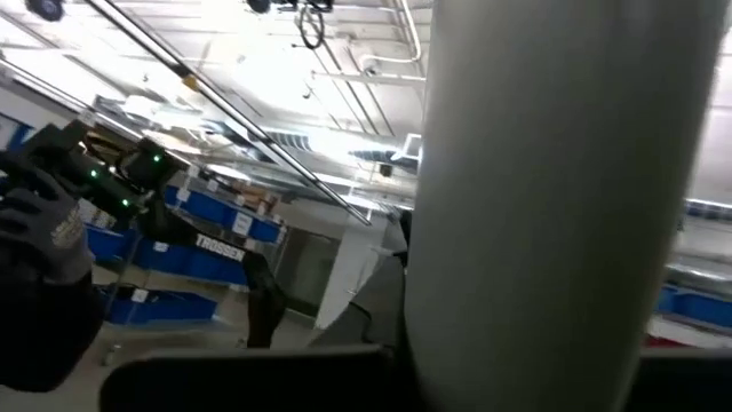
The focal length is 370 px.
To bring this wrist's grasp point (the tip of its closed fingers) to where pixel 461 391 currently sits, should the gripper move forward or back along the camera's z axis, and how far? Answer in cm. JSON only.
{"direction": "back", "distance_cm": 5.4}

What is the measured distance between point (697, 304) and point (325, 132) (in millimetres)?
3506

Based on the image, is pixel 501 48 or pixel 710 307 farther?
pixel 710 307

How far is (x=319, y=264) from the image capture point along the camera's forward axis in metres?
4.671

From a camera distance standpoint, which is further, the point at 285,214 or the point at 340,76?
the point at 285,214

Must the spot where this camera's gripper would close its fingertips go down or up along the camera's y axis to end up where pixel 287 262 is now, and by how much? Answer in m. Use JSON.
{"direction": "down", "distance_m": 0.683}

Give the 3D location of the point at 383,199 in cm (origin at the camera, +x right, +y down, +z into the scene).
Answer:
(20.3, -9.7, 486.8)

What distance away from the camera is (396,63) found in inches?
115.42

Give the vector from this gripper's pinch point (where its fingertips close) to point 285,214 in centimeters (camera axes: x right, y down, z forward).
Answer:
(-108.5, 7.9, 468.1)

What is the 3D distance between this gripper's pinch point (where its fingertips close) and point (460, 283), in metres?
0.054

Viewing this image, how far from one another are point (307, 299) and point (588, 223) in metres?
4.721

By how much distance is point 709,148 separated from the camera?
264.2cm

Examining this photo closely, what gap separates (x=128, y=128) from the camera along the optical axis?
4.395m

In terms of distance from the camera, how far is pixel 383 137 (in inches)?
149.20

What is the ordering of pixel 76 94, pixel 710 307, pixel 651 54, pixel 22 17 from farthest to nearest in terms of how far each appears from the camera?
1. pixel 76 94
2. pixel 22 17
3. pixel 710 307
4. pixel 651 54

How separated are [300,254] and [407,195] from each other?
61.33 inches

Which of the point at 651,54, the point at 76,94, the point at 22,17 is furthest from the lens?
the point at 76,94

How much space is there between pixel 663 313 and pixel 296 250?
3730 mm

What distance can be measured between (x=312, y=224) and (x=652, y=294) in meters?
4.791

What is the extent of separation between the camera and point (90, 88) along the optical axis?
4128mm

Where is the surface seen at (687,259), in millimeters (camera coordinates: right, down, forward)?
(3135, 511, 3583)

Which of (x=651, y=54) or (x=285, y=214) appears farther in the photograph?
(x=285, y=214)

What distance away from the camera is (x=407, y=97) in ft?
10.665

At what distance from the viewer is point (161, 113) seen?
13.716 ft

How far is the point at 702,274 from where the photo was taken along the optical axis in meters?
3.549

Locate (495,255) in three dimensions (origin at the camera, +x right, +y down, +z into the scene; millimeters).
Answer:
(18, 7, 53)
